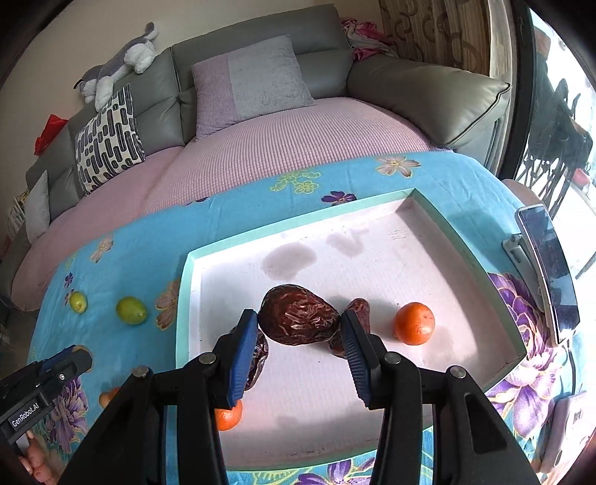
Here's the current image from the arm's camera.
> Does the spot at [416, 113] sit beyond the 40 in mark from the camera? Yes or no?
no
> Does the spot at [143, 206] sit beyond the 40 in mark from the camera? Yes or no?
no
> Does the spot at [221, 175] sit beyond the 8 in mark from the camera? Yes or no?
yes
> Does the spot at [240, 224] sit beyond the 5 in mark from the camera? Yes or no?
yes
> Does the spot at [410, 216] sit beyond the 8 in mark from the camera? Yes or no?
yes
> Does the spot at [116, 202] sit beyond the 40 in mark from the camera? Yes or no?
no
